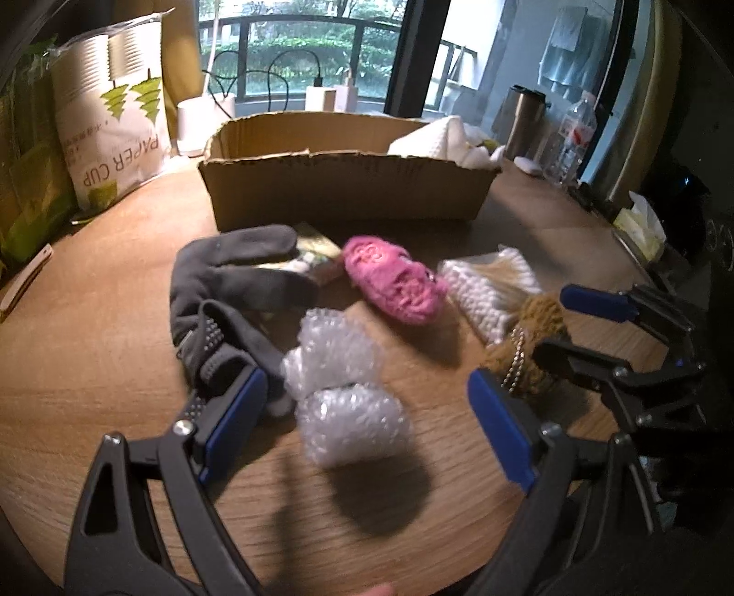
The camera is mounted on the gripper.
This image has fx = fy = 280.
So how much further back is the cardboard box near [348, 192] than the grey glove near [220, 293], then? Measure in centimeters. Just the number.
7

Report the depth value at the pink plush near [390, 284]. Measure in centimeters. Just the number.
16

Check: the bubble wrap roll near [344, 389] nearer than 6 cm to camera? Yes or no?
no

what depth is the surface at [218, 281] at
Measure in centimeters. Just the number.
14

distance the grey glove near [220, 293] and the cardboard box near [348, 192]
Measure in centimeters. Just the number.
12

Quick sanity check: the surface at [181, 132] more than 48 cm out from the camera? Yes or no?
no

